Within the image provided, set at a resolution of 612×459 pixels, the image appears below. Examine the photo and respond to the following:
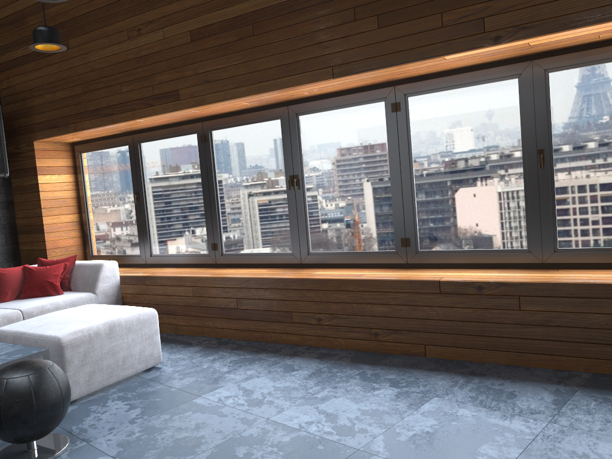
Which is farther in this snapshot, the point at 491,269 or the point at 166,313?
the point at 166,313

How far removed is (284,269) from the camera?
180 inches

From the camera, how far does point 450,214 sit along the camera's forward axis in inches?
153

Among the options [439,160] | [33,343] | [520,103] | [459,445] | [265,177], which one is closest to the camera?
[459,445]

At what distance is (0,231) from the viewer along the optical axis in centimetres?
578

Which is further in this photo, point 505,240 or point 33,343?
point 505,240

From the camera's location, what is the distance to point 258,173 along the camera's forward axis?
4.73 m

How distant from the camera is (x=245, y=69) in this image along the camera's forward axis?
4.11m

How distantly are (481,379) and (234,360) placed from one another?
1739mm

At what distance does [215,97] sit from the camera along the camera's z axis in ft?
14.1

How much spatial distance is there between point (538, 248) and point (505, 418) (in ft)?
4.58

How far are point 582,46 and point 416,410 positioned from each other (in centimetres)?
246

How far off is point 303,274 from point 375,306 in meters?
0.70

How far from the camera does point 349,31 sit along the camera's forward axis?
363 cm

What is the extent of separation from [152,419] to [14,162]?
4141 mm

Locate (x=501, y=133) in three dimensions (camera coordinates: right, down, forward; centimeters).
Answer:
(134, -65, 364)

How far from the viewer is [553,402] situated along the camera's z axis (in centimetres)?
273

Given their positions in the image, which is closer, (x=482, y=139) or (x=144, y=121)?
(x=482, y=139)

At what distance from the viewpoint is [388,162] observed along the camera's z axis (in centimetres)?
408

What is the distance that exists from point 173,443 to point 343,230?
2234 mm

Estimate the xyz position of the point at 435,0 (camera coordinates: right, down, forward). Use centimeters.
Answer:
(81, -143, 331)

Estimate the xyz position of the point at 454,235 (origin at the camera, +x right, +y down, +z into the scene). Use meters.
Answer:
(1.09, 0.05, 3.88)

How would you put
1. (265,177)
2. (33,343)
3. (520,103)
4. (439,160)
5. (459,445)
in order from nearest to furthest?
1. (459,445)
2. (33,343)
3. (520,103)
4. (439,160)
5. (265,177)
